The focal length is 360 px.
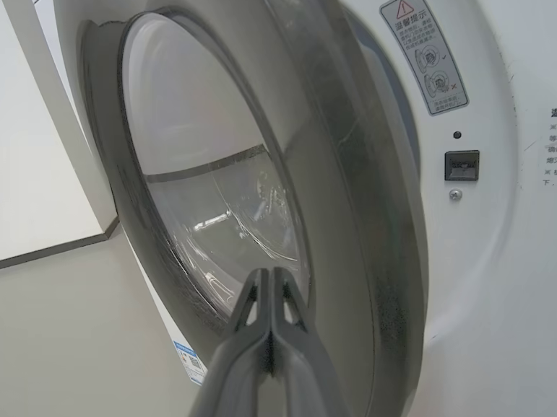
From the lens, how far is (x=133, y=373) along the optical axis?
0.81 meters

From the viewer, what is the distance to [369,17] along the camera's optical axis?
27.2cm

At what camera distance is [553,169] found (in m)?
0.23

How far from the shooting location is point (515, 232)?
0.26 m

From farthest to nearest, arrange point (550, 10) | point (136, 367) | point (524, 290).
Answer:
point (136, 367), point (524, 290), point (550, 10)

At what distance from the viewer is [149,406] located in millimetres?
703

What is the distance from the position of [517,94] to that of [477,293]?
0.15m

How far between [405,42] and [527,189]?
12.9 centimetres

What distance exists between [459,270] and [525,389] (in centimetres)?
11.9

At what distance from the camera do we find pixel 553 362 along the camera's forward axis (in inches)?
10.66

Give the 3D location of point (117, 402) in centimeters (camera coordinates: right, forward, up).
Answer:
(-36.4, 73.9, -43.6)

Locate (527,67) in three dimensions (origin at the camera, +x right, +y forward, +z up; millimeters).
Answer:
(144, 221, 81)

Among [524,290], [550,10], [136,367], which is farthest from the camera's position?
[136,367]

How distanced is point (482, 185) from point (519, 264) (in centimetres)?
6.3

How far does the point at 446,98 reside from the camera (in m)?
0.26

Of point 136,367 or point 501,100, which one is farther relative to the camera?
point 136,367

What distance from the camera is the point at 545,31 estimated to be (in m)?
0.20

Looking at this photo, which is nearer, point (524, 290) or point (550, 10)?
point (550, 10)

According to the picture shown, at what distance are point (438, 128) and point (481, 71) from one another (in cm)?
4.4

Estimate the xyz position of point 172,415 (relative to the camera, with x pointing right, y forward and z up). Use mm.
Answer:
(-217, 673, -422)

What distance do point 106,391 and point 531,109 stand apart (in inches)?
36.46

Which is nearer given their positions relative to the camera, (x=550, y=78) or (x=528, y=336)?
(x=550, y=78)

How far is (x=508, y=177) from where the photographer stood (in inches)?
10.06
